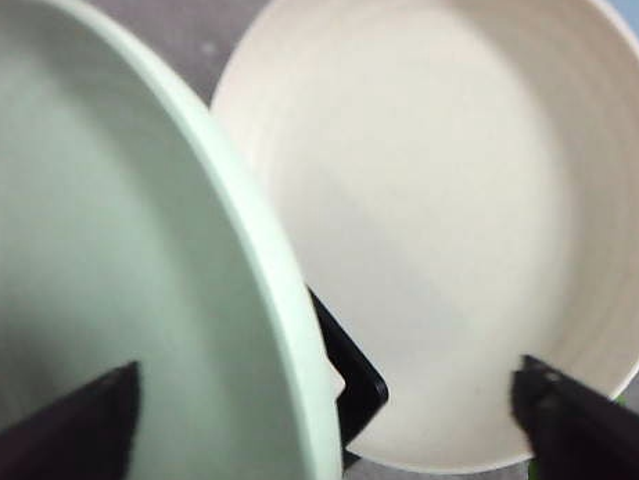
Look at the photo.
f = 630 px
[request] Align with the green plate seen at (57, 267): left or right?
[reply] Left
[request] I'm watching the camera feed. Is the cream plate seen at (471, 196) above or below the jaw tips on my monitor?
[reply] Above
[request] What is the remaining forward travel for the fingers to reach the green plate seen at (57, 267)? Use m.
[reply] About 0.068 m
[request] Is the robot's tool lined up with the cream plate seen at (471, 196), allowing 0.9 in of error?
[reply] No
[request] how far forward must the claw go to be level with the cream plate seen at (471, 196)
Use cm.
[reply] About 11.9 cm
